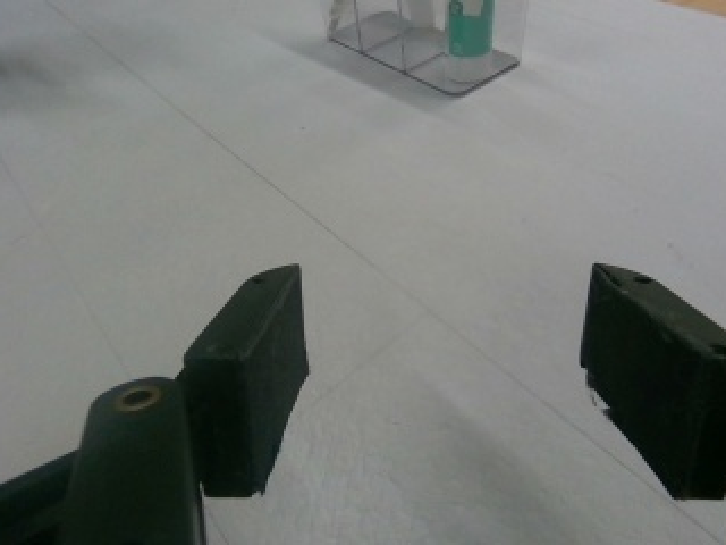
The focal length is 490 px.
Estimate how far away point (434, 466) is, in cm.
13.9
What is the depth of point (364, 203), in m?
0.217
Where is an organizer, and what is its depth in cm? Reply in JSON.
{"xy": [445, 39], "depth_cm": 25.3}
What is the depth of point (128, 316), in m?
0.184
